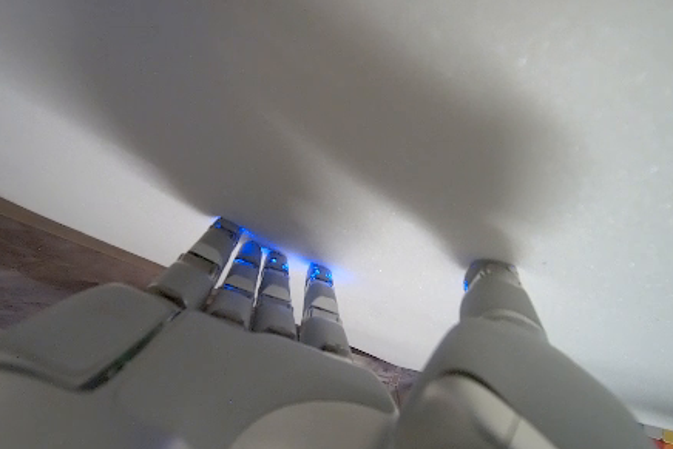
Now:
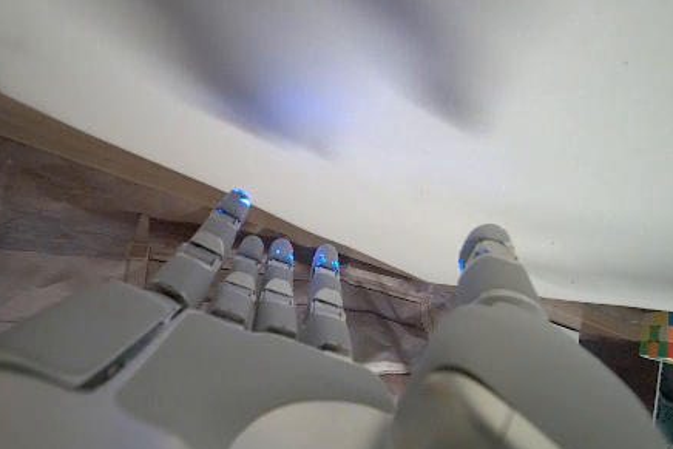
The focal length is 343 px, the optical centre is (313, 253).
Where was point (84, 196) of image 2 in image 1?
[38, 264]
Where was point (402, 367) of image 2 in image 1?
out of view
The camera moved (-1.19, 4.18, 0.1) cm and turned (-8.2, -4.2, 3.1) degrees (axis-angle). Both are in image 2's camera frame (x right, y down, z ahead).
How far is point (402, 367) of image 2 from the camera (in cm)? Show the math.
Match in image 1: out of view, so can't triangulate
Depth by eye ≈ 69.6 cm
